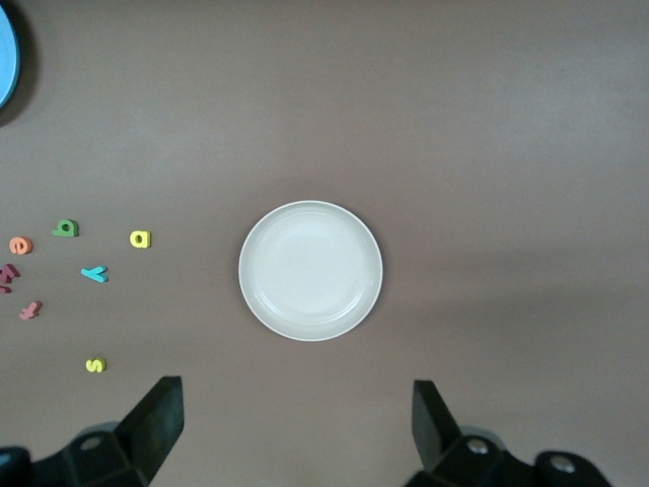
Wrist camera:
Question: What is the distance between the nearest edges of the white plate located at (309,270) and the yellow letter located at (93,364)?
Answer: 0.248 m

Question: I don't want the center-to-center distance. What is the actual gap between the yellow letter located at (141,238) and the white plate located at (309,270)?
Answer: 0.134 m

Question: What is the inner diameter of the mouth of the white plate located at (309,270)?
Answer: 0.188 m

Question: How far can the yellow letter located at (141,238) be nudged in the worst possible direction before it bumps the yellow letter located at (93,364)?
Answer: 0.185 m

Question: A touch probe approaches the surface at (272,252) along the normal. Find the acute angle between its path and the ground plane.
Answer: 80 deg

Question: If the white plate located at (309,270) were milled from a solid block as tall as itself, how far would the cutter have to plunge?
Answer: 0.018 m

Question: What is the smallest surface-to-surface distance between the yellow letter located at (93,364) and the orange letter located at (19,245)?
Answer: 0.180 m

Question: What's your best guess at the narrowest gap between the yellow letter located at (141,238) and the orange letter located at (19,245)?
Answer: 0.147 m

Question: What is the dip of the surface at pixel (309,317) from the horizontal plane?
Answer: 16 deg

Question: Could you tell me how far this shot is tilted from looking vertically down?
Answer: 9 deg

